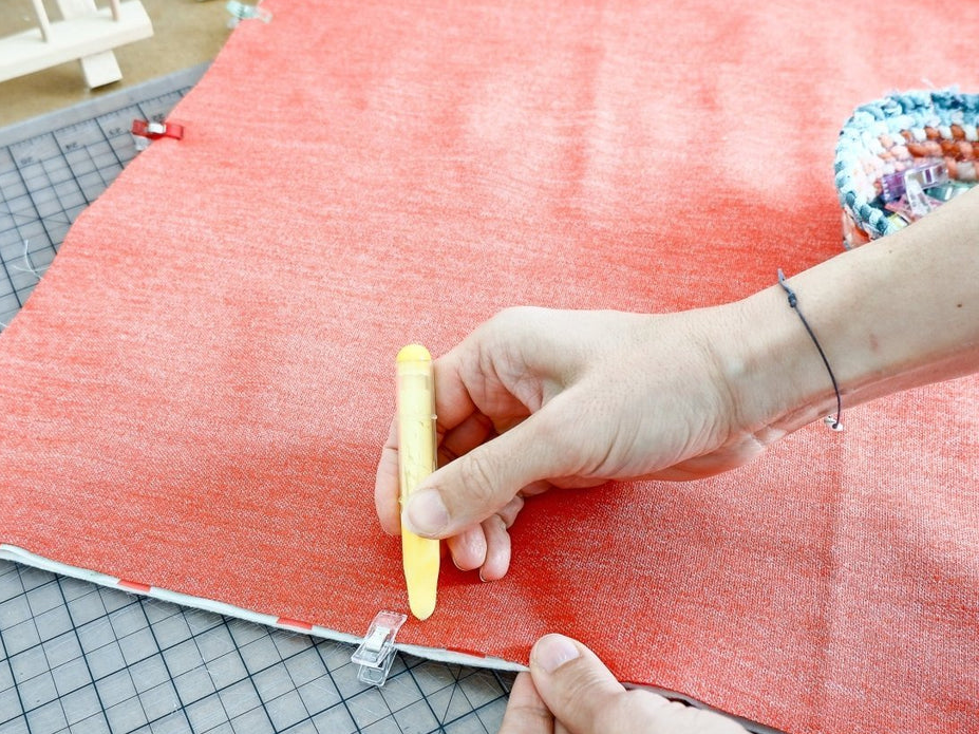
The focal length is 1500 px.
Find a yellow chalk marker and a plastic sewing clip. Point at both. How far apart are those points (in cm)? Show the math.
Yellow chalk marker: at (417, 470), depth ≈ 51.6 cm
Plastic sewing clip: at (378, 647), depth ≈ 51.5 cm
Difference across the image ≈ 6.3 cm
Depth difference = 51.6 − 51.5 = 0.1 cm
Straight-line distance = √(difference across the image² + depth difference²) = √(6.3² + 0.1²) = 6.3 cm
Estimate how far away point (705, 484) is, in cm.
54.8
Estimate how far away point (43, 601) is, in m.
0.54
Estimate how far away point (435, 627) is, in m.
0.52
